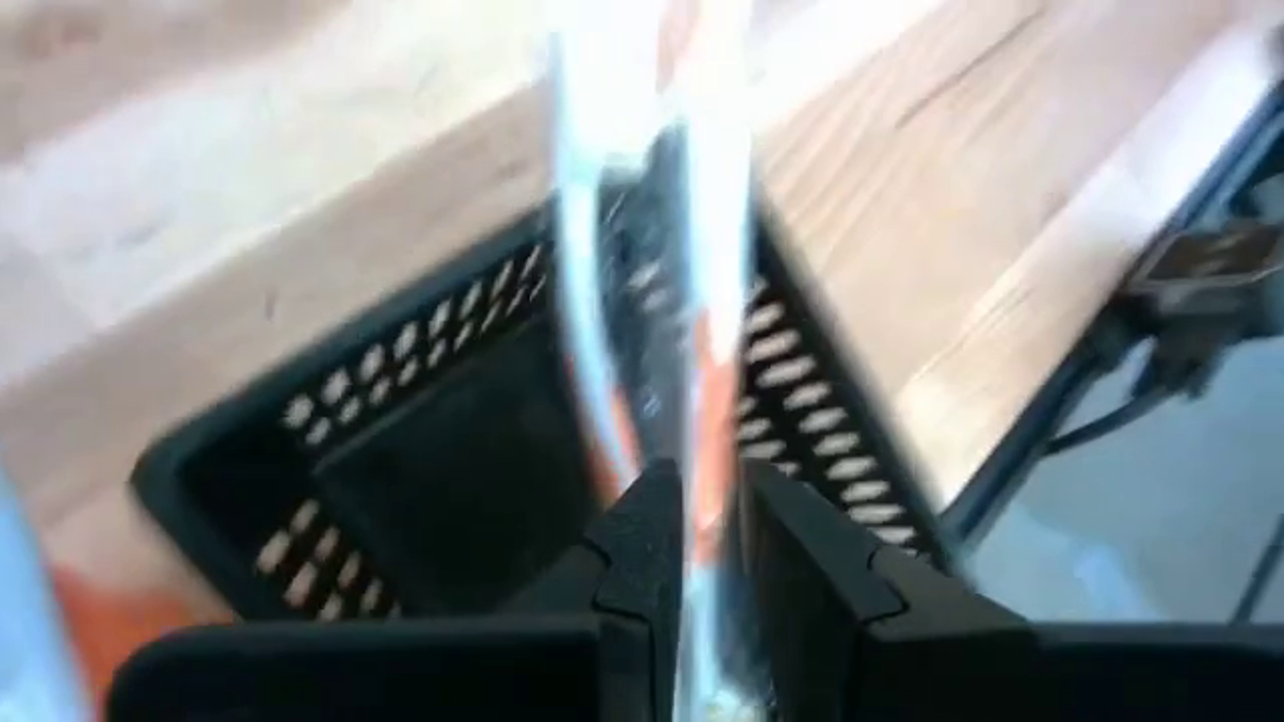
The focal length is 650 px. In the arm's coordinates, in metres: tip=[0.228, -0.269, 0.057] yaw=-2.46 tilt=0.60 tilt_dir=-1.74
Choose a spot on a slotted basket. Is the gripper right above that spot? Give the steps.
Slotted basket: at (464, 442)
Spot straight below the gripper: (575, 448)
Gap right in the picture ≈ -0.028 m
Gap up in the picture ≈ 0.002 m
Picture right, in the arm's axes = (cos(yaw), sin(yaw)) = (cos(-2.46), sin(-2.46)) = (-0.777, -0.630)
Picture up, in the arm's axes = (-sin(yaw), cos(yaw)) = (0.630, -0.777)
Move = gap right × picture right + gap up × picture up = -0.028 × (-0.777, -0.630) + 0.002 × (0.630, -0.777) = (0.023, 0.016) m
Goal = tip + move = (0.228, -0.269) + (0.023, 0.016) = (0.251, -0.253) m
Length of the move = √(0.023² + 0.016²) = 0.028 m
Lined up (within 0.02 m)? 0.028 ≥ 0.02, so no
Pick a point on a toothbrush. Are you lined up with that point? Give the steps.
Toothbrush: at (643, 301)
Spot straight below the gripper: (575, 448)
Gap right in the picture ≈ -0.007 m (measured in the arm's xy plane; from this camera angle, the point appears right of the landing spot)
Gap up in the picture ≈ 0.031 m
Picture right, in the arm's axes = (cos(yaw), sin(yaw)) = (cos(-2.46), sin(-2.46)) = (-0.777, -0.630)
Picture up, in the arm's axes = (-sin(yaw), cos(yaw)) = (0.630, -0.777)
Move = gap right × picture right + gap up × picture up = -0.007 × (-0.777, -0.630) + 0.031 × (0.630, -0.777) = (0.025, -0.020) m
Goal = tip + move = (0.228, -0.269) + (0.025, -0.020) = (0.253, -0.289) m
Length of the move = √(0.025² + (-0.020)²) = 0.032 m
Lined up (within 0.02 m)? 0.032 ≥ 0.02, so no
